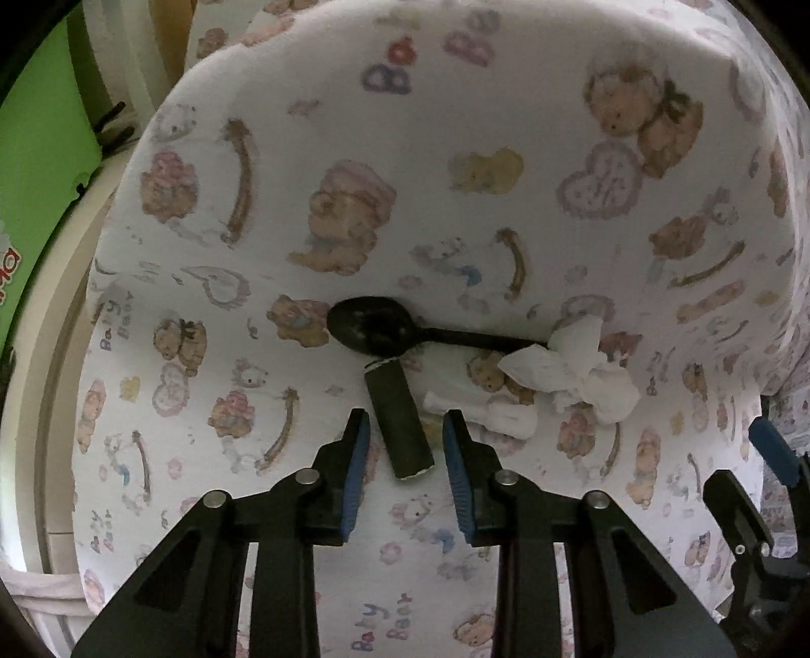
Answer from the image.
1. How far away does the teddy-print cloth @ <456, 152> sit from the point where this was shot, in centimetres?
6.4 cm
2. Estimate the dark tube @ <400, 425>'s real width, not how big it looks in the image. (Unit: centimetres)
1.7 cm
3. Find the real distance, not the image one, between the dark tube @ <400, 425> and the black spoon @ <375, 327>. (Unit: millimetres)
43 mm
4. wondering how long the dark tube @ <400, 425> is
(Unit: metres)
0.050 m
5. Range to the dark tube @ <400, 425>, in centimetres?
12.2 cm
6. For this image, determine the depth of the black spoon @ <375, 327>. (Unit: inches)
5.2 in
